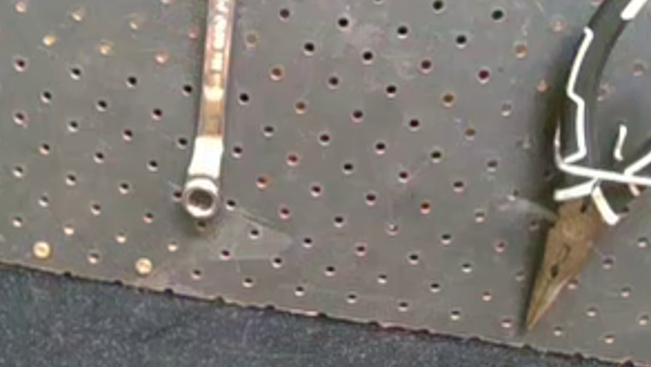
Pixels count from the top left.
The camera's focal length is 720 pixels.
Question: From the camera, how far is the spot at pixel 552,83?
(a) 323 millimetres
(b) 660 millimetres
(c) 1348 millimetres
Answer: a

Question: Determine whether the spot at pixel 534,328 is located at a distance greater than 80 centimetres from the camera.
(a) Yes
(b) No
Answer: b

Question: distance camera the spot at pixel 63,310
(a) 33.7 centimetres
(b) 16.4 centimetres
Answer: a

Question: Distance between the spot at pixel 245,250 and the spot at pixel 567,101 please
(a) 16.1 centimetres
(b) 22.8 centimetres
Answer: a

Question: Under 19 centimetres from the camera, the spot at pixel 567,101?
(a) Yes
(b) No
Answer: b

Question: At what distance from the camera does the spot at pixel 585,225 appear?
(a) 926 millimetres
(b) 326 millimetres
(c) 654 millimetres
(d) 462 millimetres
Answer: b

